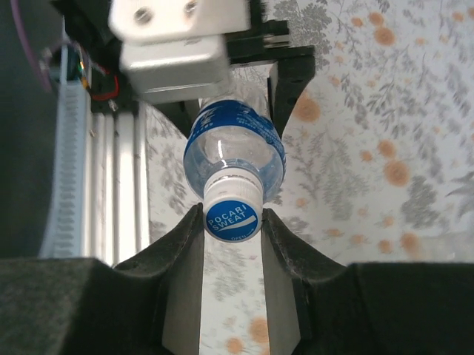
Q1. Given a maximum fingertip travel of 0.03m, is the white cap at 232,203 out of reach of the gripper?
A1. no

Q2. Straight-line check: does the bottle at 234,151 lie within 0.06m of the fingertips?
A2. yes

